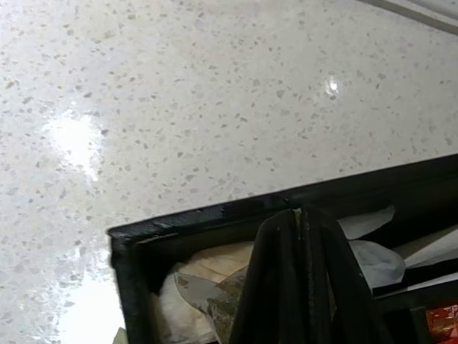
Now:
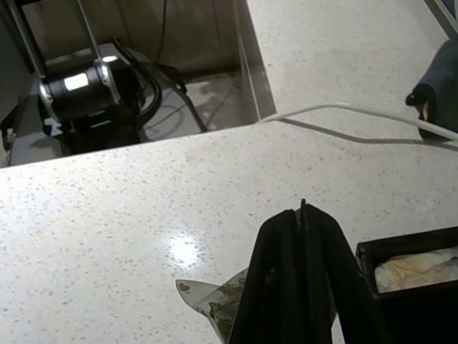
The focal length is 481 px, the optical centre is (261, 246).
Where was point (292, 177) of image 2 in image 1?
[74, 52]
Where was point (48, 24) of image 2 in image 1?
out of view
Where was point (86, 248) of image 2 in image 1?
out of view
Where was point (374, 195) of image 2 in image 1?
[220, 85]
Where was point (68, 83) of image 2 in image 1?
out of view
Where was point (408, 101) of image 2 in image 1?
out of view
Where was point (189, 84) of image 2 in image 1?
out of view
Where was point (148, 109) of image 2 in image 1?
out of view
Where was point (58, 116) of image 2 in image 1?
out of view
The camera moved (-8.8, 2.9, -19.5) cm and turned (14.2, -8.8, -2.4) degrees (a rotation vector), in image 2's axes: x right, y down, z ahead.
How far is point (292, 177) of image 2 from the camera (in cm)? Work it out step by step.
Same point in image 1: (74, 52)
Lens distortion: small
Without the rotation = (74, 52) rotated by (-14.2, 8.8, 2.4) degrees = (169, 181)
Parallax in x = 169 - 292 = -123 px
Pixels from centre = 169 - 261 = -92 px
Depth = (focal length × move right - pixels from centre × move ahead) / parallax = (481 × (-8.8) - (-92) × (-19.5)) / (-123) = (-4232.8 - 1794) / (-123) = -6026.8 / (-123) = 49.0 cm
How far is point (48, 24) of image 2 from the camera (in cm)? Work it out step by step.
Same point in image 1: out of view, so can't triangulate
Estimated depth ≈ 139.4 cm
